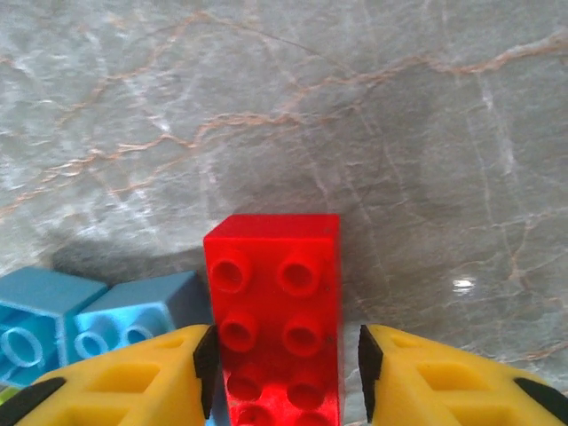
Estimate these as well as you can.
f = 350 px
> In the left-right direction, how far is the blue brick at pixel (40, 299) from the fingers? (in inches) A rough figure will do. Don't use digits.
Left by three inches
